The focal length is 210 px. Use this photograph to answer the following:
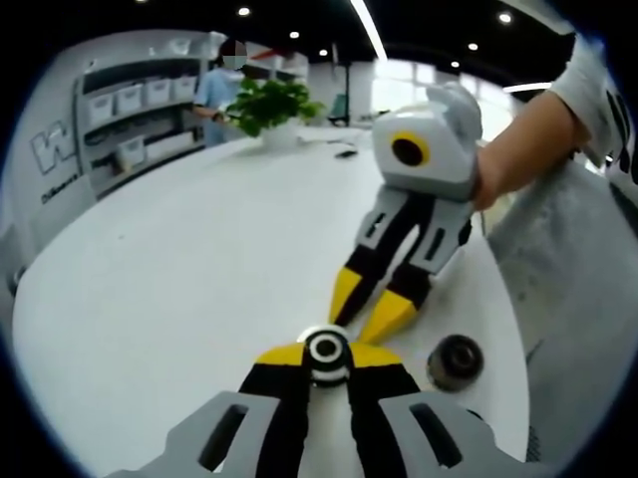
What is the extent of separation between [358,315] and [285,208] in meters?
0.211

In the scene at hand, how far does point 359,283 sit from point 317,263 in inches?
2.97

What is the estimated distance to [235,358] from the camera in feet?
0.416

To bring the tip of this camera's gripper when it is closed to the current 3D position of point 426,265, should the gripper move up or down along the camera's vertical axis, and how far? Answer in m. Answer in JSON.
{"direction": "up", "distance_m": 0.045}

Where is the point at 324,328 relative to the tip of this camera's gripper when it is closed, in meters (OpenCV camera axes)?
(-0.004, -0.002, 0.019)

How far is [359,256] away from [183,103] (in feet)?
8.124

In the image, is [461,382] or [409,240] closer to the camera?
[461,382]

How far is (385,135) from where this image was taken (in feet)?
0.403

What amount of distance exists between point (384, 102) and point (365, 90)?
1.674 ft

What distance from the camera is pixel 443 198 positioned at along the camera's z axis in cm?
13.7

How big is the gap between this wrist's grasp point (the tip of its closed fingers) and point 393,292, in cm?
5.1

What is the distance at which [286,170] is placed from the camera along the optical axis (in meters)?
0.500

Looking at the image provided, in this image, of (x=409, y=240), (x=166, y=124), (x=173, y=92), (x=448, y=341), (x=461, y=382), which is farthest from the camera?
(x=166, y=124)

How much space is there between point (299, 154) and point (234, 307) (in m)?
0.604

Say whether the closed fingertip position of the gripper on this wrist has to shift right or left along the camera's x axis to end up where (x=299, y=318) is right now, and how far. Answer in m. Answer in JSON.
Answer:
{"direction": "left", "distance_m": 0.024}

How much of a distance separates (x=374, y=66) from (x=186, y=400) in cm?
546.1

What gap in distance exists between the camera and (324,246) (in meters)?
0.240

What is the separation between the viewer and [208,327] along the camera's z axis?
147 millimetres

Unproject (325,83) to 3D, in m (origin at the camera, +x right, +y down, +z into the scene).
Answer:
(0.013, -3.505, 3.636)

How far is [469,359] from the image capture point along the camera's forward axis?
0.102 meters

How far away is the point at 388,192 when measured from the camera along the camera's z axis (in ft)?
0.569

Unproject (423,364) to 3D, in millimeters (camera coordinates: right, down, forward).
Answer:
(71, 87, 123)

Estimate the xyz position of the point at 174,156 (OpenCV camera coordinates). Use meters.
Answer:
(-1.756, -1.026, 1.872)

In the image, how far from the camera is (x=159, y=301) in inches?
6.30

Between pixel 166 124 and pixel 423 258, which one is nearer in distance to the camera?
pixel 423 258

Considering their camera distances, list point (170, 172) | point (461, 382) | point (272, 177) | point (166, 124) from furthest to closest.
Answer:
1. point (166, 124)
2. point (170, 172)
3. point (272, 177)
4. point (461, 382)
